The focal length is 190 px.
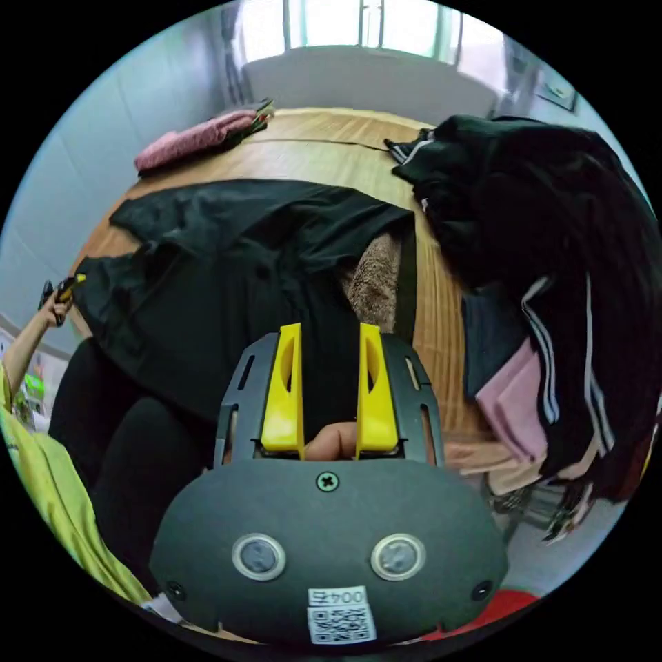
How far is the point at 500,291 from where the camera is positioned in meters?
0.251

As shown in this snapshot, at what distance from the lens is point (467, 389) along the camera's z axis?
0.747 feet

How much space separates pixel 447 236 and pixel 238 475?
0.405 m

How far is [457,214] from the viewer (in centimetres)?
26.6

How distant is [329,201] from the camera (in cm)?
28.2

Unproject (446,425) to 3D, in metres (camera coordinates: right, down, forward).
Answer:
(0.158, 0.122, 0.219)

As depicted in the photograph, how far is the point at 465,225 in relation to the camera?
257 mm

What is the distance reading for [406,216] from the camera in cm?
28.4

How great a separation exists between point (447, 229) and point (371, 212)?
14.5 centimetres

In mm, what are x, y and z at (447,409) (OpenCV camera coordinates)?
(160, 100, 224)

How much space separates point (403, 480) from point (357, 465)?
14 millimetres

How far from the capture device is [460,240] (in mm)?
270

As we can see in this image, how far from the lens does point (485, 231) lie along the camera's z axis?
23.4 cm

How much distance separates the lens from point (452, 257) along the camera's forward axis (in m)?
0.296

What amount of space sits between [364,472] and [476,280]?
0.375m

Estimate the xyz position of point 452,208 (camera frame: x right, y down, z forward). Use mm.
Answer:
(227, -239, 272)
